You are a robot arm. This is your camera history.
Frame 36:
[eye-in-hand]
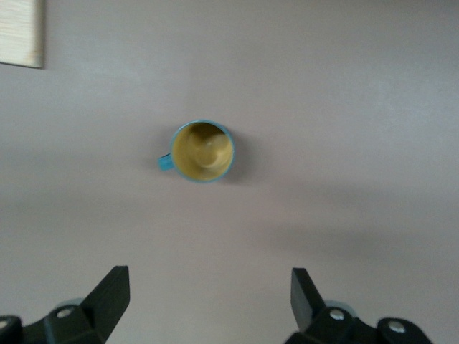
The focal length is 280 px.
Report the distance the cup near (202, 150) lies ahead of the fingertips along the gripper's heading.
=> 0.297 metres
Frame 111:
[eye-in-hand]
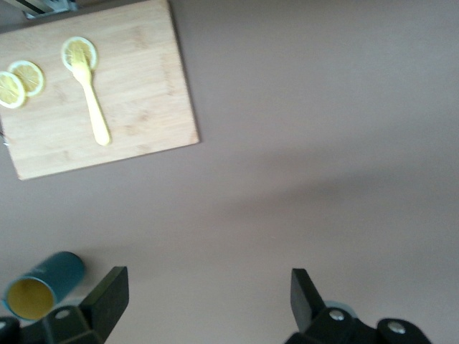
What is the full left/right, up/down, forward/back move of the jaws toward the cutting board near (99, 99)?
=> 0.210 metres left, 0.148 metres up, 0.328 metres forward
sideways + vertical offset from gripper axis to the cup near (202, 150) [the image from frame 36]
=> 0.033 metres left, 0.062 metres up
